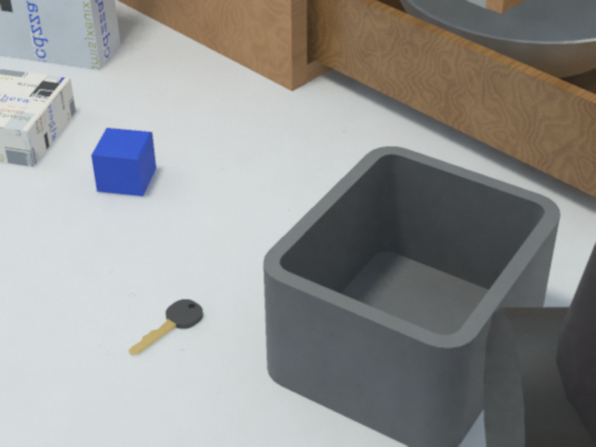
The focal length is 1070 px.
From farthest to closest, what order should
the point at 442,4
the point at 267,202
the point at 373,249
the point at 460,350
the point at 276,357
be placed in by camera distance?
the point at 442,4
the point at 267,202
the point at 373,249
the point at 276,357
the point at 460,350

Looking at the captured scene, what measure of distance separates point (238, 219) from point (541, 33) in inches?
11.33

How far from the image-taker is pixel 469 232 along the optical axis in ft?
1.906

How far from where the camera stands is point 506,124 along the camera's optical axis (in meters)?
0.667

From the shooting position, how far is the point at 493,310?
483mm

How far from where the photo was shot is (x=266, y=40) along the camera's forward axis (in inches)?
29.94

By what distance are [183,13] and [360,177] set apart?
31.3cm

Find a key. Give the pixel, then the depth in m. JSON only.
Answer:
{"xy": [175, 318], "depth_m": 0.580}

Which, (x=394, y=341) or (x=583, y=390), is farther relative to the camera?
(x=394, y=341)

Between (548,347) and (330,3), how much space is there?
430mm

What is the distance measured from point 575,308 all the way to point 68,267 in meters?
0.366

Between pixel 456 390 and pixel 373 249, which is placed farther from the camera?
pixel 373 249

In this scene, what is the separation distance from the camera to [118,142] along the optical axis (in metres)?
0.663

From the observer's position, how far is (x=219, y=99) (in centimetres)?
75.9

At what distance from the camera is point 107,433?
0.522 meters

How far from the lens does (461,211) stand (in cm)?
57.6

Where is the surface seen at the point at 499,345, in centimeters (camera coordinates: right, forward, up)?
(7.2, 38.1, -4.4)

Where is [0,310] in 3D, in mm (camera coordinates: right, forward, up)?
(-164, 591, -48)
